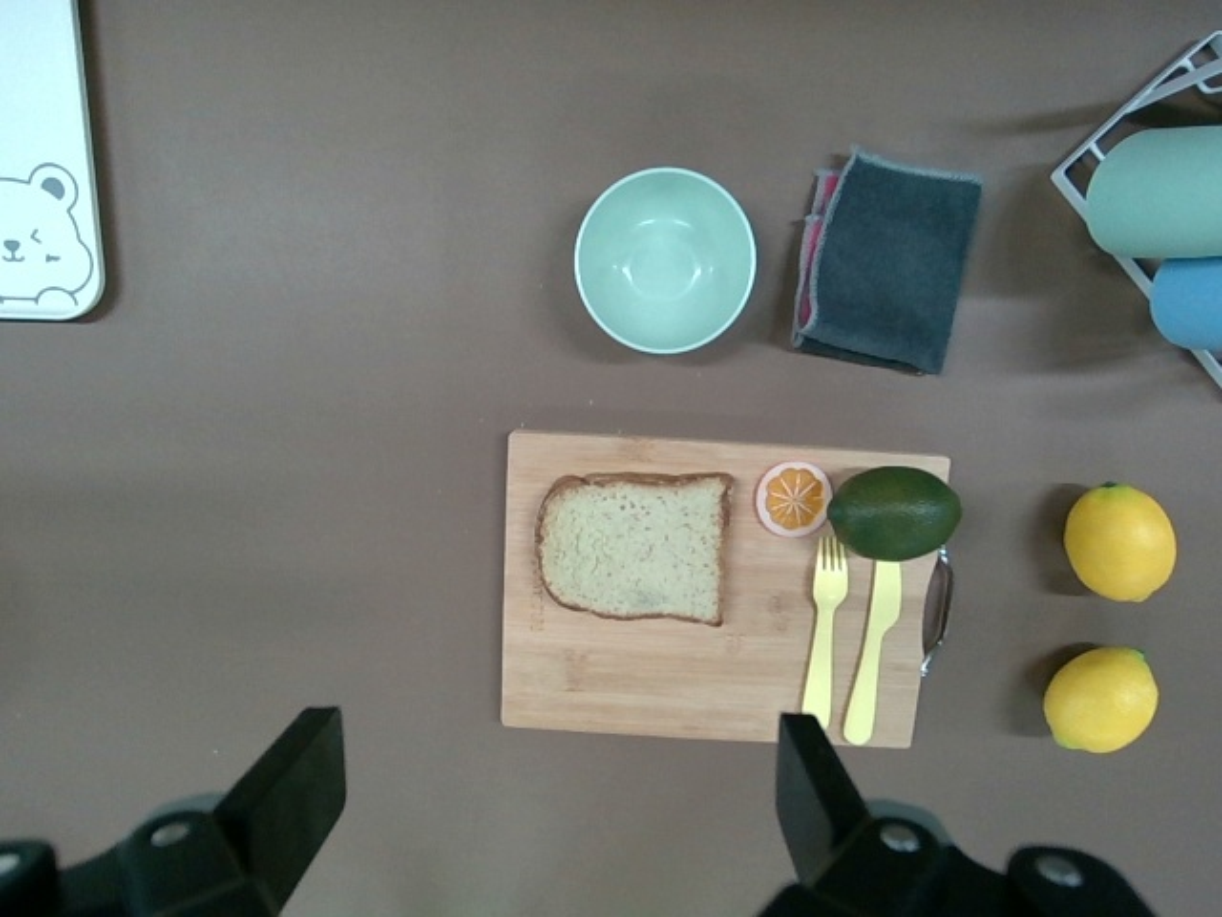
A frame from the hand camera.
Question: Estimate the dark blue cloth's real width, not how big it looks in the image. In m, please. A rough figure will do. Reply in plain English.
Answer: The width of the dark blue cloth is 0.11 m.

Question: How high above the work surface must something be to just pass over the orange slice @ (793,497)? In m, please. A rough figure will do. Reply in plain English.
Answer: Measured up from the work surface, the highest point of the orange slice @ (793,497) is at 0.02 m.

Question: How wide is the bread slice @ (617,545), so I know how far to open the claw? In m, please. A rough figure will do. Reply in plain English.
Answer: The bread slice @ (617,545) measures 0.14 m across.

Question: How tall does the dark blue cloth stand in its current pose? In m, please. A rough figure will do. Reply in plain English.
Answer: As it sits, the dark blue cloth is 0.04 m tall.

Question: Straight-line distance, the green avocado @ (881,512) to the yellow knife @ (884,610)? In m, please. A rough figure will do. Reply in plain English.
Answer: The straight-line distance between the green avocado @ (881,512) and the yellow knife @ (884,610) is 0.11 m.

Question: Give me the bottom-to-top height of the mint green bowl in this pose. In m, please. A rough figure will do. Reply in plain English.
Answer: As it sits, the mint green bowl is 0.05 m tall.

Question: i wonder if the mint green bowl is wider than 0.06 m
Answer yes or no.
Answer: Yes

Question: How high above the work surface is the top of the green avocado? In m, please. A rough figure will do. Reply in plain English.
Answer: The top of the green avocado is 0.08 m above the work surface.

